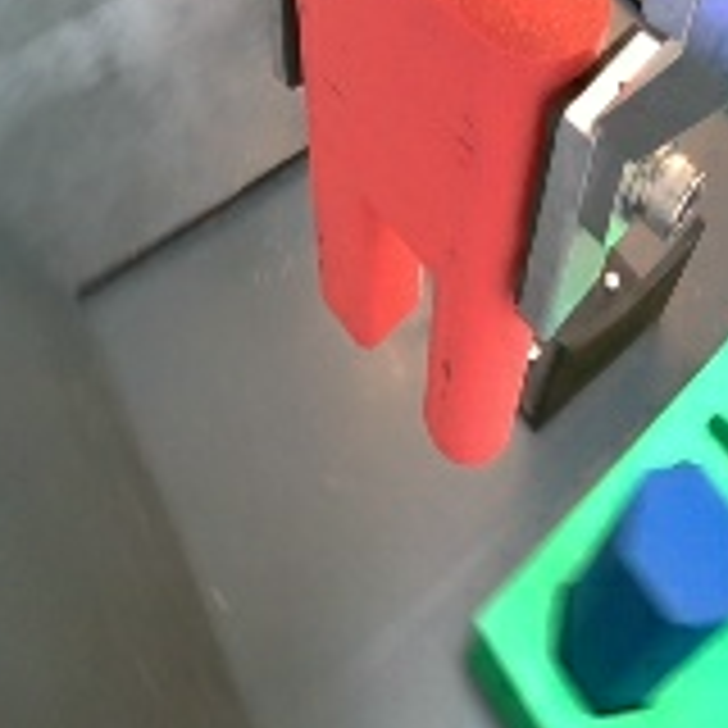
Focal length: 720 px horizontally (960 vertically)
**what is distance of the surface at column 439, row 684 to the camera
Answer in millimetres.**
386 millimeters

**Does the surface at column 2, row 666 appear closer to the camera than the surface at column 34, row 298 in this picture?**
Yes

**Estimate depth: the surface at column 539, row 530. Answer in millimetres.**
421 millimeters

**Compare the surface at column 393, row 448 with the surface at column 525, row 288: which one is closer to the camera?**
The surface at column 525, row 288

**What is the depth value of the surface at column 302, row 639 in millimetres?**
394 millimeters

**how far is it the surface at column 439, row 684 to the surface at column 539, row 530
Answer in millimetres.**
90 millimeters

